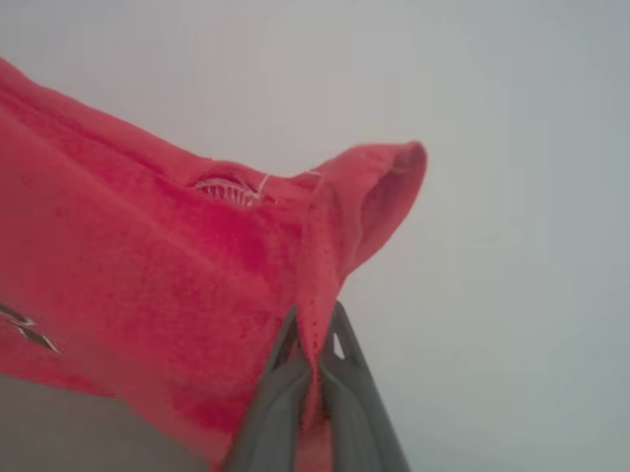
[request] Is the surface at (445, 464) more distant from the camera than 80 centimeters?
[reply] no
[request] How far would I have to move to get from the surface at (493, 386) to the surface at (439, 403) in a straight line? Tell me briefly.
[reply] Estimated: 5.4 centimeters.
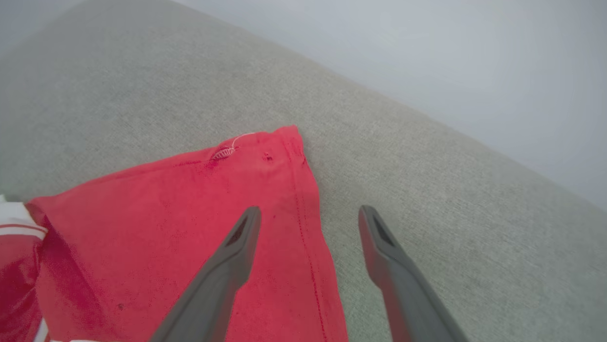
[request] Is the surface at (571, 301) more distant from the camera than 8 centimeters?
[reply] yes
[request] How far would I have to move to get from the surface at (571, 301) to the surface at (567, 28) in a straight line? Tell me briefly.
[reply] Estimated: 23.4 centimeters.
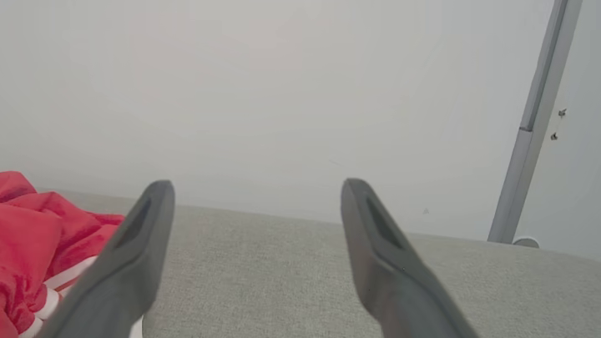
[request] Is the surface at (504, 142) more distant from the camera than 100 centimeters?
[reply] no
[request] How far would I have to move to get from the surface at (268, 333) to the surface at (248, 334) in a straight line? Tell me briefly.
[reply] Estimated: 1.5 centimeters.
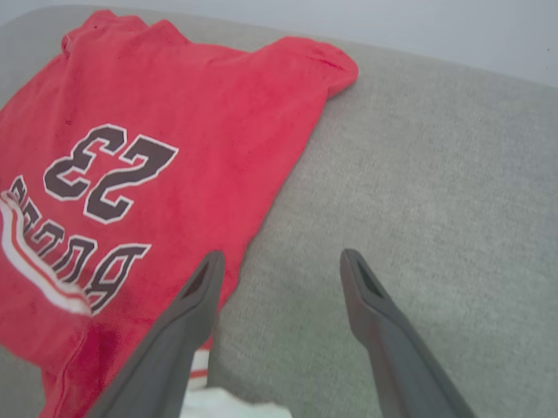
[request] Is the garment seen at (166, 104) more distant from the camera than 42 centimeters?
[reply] no
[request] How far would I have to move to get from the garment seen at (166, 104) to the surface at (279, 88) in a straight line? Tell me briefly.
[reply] Estimated: 10.3 centimeters.
